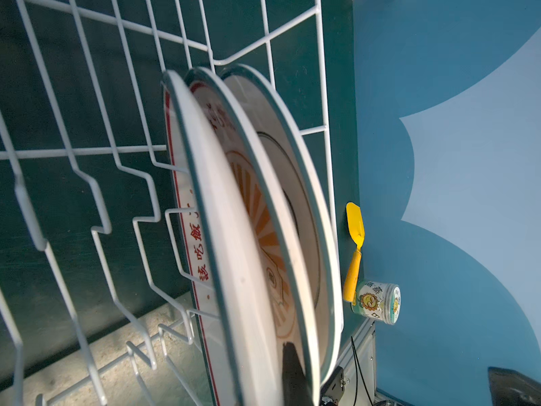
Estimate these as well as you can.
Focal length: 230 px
Q: Point 459,323 vs point 215,285, which is nearer the lens? Answer in a sentence.
A: Point 215,285 is in front.
Q: I want the depth gap: how far behind point 378,68 is point 378,364 (inches)? Roughly is fine. Tell me briefly.
A: 6 in, approximately.
Q: What's the distance from my viewpoint to point 67,14 (inches)? Roughly is fine. Tell me briefly.
A: Close to 6 in.
Q: Could you check if point 505,117 is closer to the camera than 30 in?
A: yes
Q: How far off is point 41,54 from whoever took this picture (inches)? Roughly is fine. Answer in a sentence.
A: It's about 6 in away.
Q: Between point 505,117 and point 378,68, what's the distance (inches)? Roughly is fine. Tell me briefly.
A: Close to 10 in.
